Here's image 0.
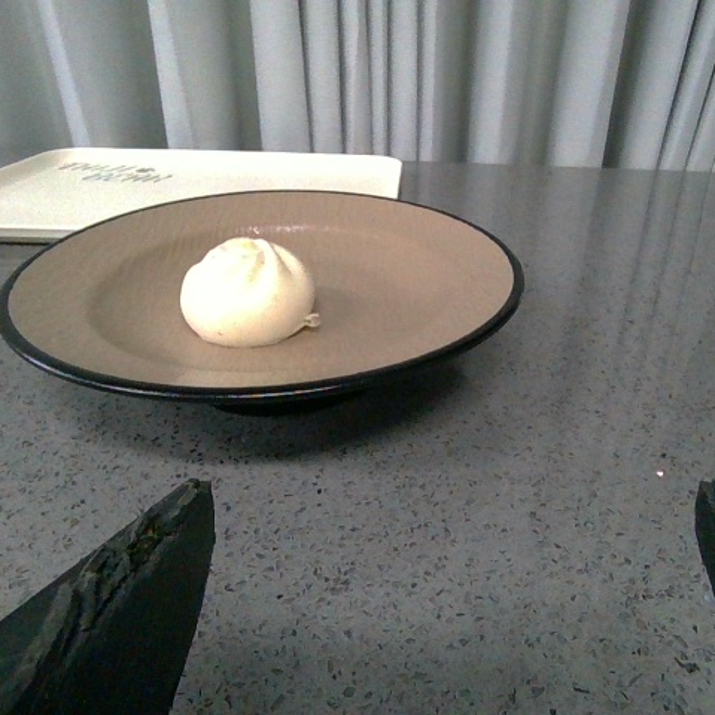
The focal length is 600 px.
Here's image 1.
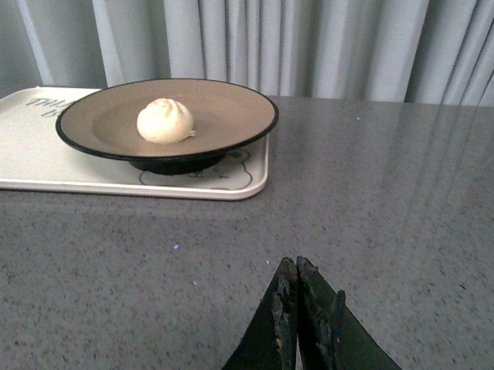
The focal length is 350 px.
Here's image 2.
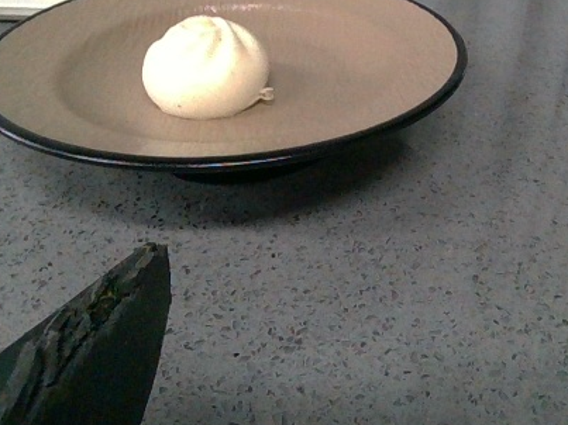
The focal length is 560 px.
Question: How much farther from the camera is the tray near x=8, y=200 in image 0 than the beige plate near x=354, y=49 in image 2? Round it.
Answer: 21 centimeters

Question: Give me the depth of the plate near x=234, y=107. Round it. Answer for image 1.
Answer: 42 centimeters

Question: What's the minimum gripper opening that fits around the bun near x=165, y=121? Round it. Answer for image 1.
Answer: 6 centimeters

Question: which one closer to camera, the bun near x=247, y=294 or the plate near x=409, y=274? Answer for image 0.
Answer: The bun

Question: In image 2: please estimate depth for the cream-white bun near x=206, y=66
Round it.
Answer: 24 centimeters

